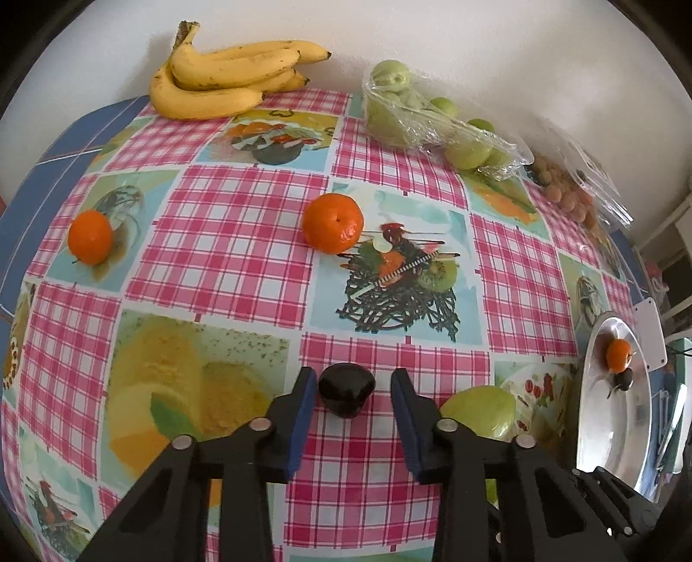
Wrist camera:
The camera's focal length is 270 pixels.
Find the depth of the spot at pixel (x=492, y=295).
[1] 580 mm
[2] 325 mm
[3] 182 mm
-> 3
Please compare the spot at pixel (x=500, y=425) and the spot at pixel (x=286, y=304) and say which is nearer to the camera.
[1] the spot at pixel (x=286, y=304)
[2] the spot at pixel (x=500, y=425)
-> 2
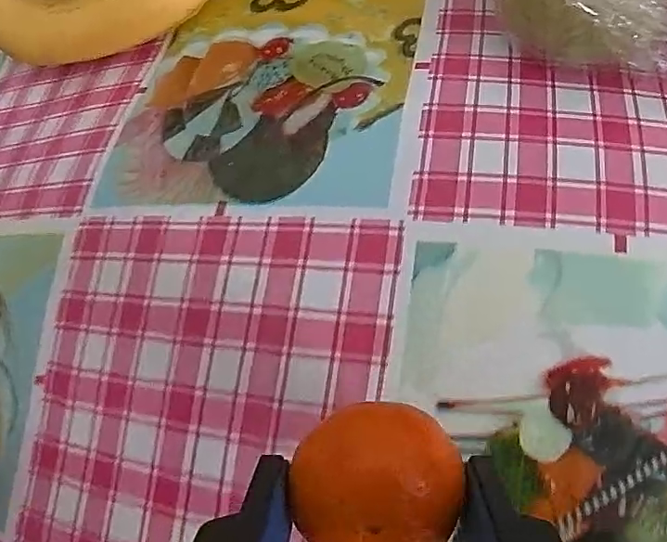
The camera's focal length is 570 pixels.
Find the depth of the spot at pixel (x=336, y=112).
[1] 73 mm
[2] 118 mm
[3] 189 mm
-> 3
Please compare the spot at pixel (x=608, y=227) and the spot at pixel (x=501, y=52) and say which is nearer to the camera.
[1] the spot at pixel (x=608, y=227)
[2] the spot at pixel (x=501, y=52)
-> 1
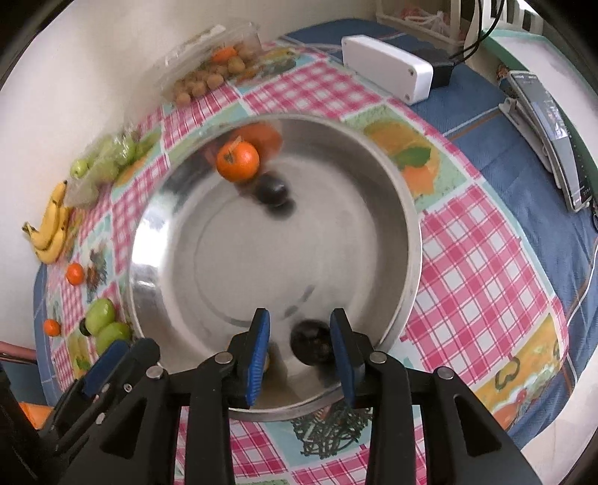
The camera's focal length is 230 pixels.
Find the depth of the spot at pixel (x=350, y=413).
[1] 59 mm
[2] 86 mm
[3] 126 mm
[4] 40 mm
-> 3
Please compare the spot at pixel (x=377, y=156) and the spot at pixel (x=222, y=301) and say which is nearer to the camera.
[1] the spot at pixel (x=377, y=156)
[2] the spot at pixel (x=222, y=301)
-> 1
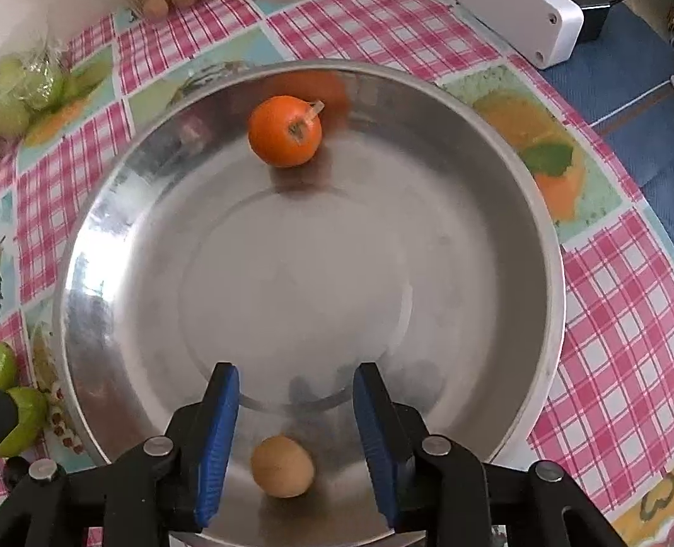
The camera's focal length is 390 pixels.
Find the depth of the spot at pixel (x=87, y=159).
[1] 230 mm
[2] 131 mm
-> 1
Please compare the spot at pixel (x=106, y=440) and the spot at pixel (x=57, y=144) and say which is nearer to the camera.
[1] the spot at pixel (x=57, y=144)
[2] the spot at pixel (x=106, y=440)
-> 2
